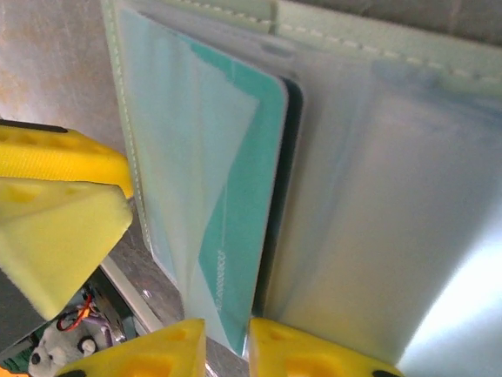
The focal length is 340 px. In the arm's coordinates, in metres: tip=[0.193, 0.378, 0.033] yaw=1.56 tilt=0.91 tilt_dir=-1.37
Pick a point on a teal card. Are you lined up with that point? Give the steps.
Teal card: pixel (237, 201)
Going straight down, the gripper lands at: (239, 326)
Gap right in the picture: about -0.003 m
Gap up in the picture: about 0.040 m
Picture right, in the arm's axes = (cos(yaw), sin(yaw)) = (cos(1.56), sin(1.56)) = (0.011, 1.000)
Picture up, in the arm's axes = (-sin(yaw), cos(yaw)) = (-1.000, 0.011)
Move = gap right * picture right + gap up * picture up = -0.003 * (0.011, 1.000) + 0.040 * (-1.000, 0.011) = (-0.040, -0.003) m
New position = tip + move = (0.193, 0.378) + (-0.040, -0.003) = (0.153, 0.375) m
Distance to move = sqrt((-0.040)^2 + (-0.003)^2) = 0.040 m
Lined up (within 0.02 m)? 0.040 >= 0.02, so no
